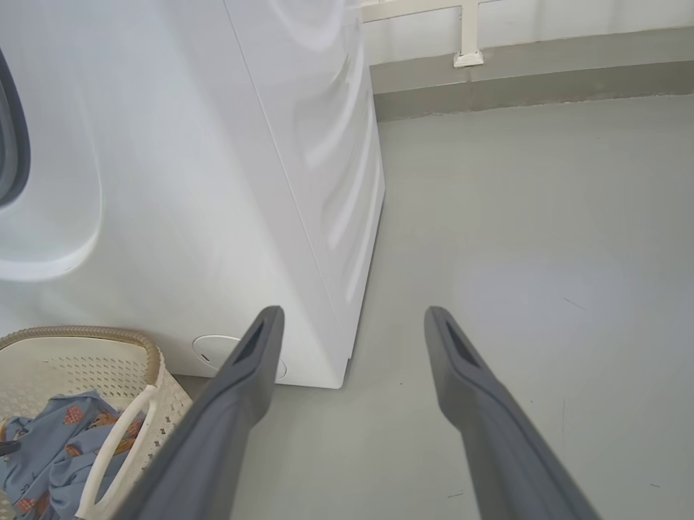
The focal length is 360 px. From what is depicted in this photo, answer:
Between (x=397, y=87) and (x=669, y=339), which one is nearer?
(x=669, y=339)

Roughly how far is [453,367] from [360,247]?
1.283 ft

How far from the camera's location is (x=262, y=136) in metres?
0.224

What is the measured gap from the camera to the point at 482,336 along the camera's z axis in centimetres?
42.7

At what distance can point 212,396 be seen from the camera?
0.235 ft

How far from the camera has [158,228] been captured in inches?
9.83

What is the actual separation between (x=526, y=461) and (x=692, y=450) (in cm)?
38.4

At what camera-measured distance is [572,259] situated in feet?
1.571

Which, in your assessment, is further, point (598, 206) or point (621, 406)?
point (598, 206)

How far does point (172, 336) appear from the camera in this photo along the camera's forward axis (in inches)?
14.56

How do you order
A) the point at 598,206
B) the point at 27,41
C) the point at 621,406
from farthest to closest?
the point at 598,206 > the point at 621,406 > the point at 27,41

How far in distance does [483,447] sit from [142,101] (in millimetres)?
207

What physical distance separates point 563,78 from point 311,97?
0.711 m

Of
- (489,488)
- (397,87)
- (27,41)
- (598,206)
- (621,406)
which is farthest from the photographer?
(397,87)

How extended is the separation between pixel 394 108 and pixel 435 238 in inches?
17.04

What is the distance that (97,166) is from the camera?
22.0 cm

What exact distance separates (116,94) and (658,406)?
0.495m

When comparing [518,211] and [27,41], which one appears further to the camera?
[518,211]

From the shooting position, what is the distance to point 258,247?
0.799 ft

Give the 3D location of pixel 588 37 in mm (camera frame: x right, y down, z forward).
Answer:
(597, -551, 865)

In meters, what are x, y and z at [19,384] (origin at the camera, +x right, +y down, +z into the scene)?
(-0.397, 0.152, 0.418)

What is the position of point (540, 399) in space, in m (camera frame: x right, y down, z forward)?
(0.196, 0.142, 0.361)

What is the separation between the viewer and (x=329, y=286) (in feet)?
1.140
